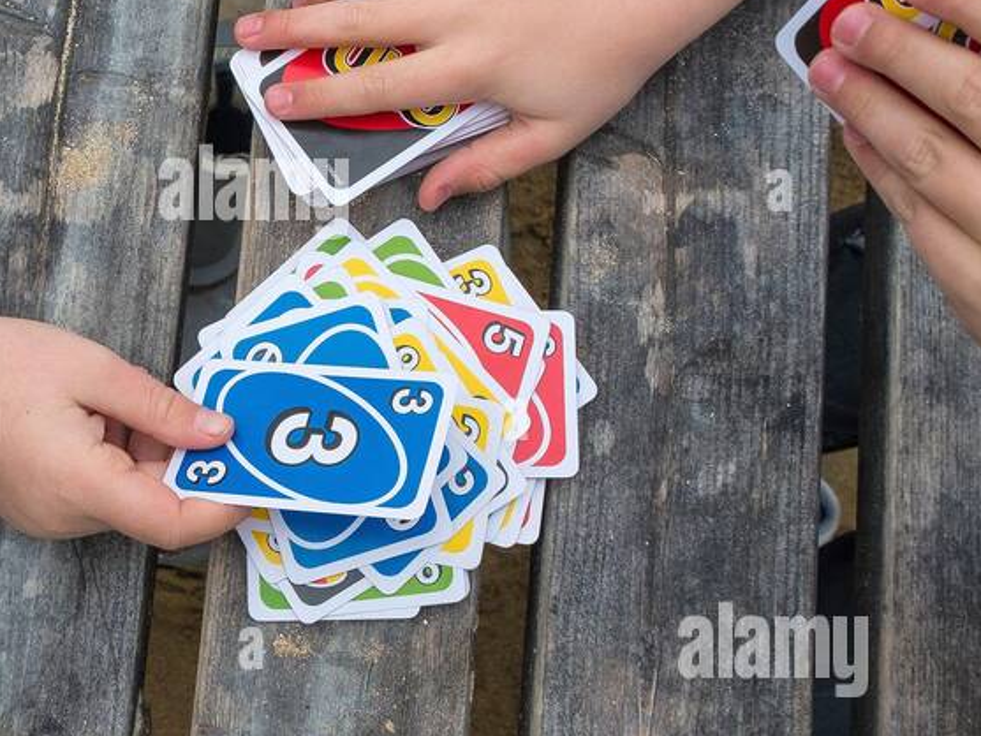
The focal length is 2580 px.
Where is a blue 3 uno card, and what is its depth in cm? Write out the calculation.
Position in the image: (317, 439)
Endpoints: (175, 455), (444, 437)
Apparent size = √((444 − 175)² + (455 − 437)²) = 270 px
True size ≈ 8.4 cm
Depth = focal length × true size ÷ apparent size = 2580 × 8.4 ÷ 270 = 80.3 cm
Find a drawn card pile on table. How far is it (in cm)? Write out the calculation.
Position in the image: (383, 423)
Endpoints: (250, 613), (515, 275)
Apparent size = √((515 − 250)² + (613 − 275)²) = 429 px
True size ≈ 13.5 cm
Depth = focal length × true size ÷ apparent size = 2580 × 13.5 ÷ 429 = 81.2 cm
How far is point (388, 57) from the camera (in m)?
0.84
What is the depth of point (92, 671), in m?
0.81
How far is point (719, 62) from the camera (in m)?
0.85
